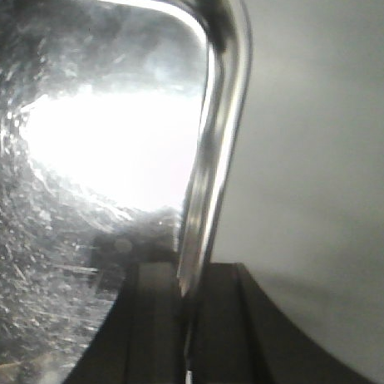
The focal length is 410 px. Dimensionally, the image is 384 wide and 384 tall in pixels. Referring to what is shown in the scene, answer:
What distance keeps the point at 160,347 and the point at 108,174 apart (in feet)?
0.244

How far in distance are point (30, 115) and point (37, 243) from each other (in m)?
0.045

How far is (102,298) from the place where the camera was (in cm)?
14.7

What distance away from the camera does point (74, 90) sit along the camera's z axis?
0.133 m

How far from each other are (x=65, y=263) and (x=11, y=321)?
0.031 meters

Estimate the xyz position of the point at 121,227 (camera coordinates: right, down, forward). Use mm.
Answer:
(-24, 12, 141)

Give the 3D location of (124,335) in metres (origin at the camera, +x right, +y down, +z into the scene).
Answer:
(-0.013, 0.028, 0.079)

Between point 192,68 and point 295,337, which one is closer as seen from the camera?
point 295,337

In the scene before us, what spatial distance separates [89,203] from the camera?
140 millimetres

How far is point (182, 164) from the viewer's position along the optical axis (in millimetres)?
137

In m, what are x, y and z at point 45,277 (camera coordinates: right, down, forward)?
(-0.052, 0.031, 0.146)

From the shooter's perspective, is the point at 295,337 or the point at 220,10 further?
the point at 220,10

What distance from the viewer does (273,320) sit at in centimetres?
8.2

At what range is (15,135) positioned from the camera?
0.450ft

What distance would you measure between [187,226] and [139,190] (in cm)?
2.0

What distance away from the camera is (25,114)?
0.445ft

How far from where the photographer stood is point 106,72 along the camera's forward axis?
133 mm

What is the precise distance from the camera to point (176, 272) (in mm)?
120

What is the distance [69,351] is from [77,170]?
0.067m

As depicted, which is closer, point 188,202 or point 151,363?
point 151,363

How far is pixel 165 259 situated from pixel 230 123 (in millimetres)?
56
